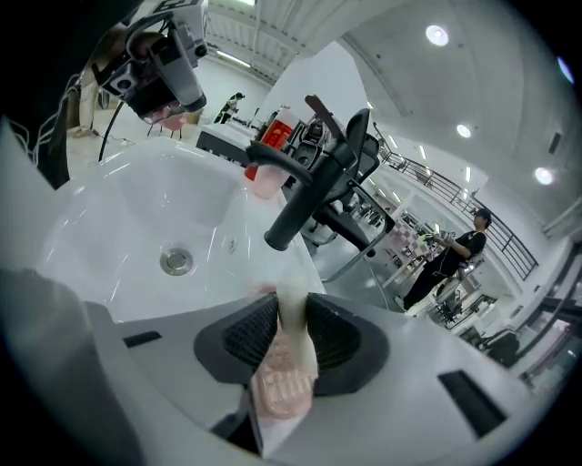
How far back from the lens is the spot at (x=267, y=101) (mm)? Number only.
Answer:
1885
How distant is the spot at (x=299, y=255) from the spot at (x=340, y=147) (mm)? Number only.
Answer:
176
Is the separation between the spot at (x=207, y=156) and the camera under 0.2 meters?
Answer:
no
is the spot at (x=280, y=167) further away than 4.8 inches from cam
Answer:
yes
